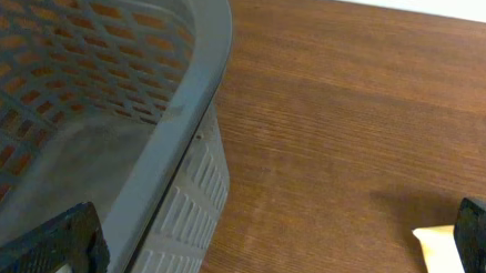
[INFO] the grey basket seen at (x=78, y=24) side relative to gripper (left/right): left
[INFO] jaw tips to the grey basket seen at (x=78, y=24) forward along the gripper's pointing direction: 22.6 cm
